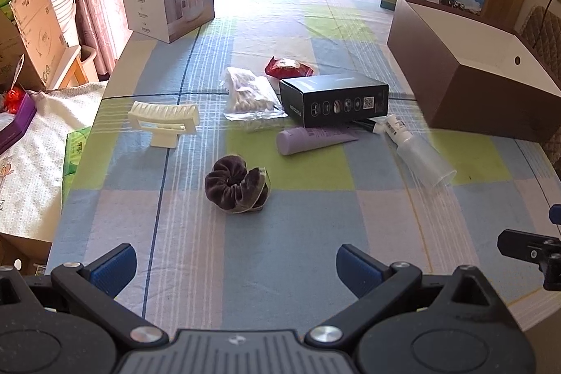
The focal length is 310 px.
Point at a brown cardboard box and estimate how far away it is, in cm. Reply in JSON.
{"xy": [472, 74], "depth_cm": 31.2}
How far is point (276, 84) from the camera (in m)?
0.458
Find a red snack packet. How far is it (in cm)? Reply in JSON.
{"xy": [282, 68], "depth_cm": 44.5}
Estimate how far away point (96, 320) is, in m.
0.066
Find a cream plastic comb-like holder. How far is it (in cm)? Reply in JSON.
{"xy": [165, 122], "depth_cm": 36.0}
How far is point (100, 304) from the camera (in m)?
0.070
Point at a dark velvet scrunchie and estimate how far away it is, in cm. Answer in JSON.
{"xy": [234, 189], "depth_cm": 29.9}
